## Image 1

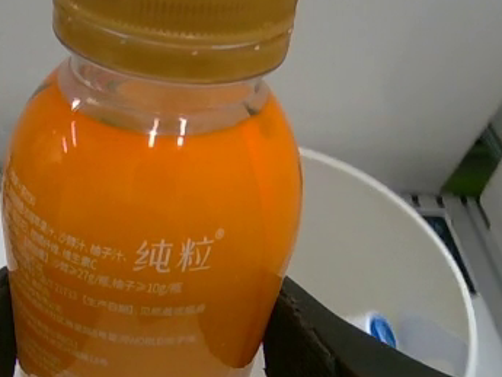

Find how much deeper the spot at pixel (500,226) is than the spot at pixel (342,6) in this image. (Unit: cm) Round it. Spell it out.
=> Twelve centimetres
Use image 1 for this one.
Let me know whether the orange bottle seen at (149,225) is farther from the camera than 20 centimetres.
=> Nope
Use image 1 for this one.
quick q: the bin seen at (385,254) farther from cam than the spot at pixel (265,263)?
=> Yep
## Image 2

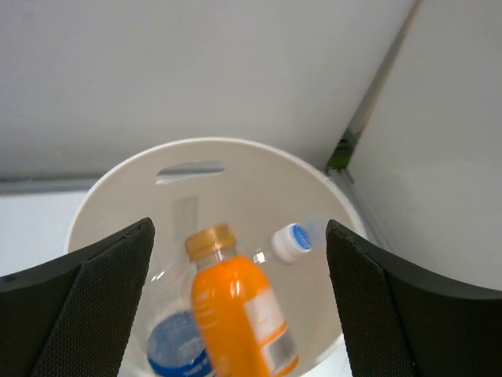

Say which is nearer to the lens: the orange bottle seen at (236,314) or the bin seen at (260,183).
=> The orange bottle
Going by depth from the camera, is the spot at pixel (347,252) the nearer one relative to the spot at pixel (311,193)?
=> Yep
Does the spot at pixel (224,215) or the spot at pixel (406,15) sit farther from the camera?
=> The spot at pixel (406,15)
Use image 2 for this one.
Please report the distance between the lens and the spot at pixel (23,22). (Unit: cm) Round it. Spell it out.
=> Thirty-nine centimetres
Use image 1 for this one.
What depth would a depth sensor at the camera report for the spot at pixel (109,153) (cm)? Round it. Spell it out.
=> Nine centimetres
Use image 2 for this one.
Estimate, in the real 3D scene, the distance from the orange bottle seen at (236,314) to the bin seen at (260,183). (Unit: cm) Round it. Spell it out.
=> Twelve centimetres
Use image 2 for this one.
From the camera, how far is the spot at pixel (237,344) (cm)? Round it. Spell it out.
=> Twenty centimetres
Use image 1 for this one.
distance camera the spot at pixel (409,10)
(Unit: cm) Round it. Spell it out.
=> Fifty-seven centimetres
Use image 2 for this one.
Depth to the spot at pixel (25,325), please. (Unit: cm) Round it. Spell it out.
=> Seven centimetres
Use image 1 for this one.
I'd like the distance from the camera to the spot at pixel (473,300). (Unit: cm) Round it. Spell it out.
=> Sixty centimetres
